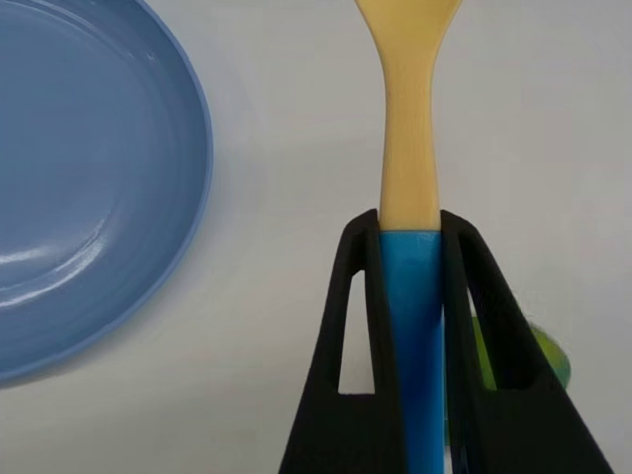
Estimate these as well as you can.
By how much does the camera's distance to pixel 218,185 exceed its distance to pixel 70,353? Pixel 218,185 sits 5.8 cm further back.
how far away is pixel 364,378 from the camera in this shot 27.2 cm, roughly.
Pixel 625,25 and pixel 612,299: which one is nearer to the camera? Pretty sure it's pixel 612,299.
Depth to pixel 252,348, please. It's 26.3 cm away.
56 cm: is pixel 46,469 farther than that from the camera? No.
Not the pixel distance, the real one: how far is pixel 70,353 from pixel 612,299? roughly 31.3 cm
